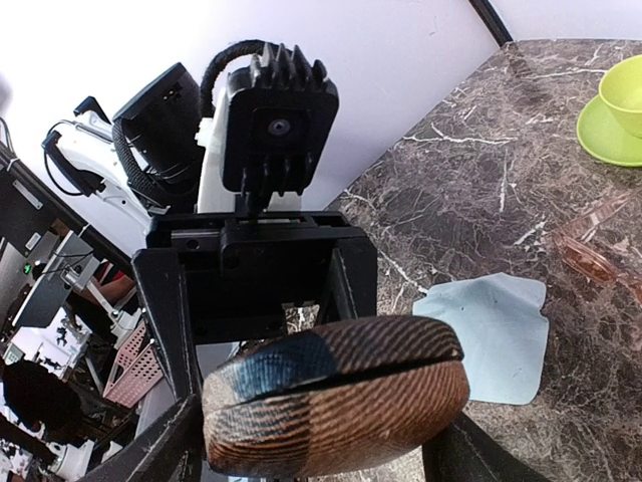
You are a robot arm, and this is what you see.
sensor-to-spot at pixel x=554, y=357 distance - 0.20 m
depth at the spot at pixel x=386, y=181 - 0.59 m
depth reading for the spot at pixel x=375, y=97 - 0.67 m
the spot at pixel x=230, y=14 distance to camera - 0.57 m
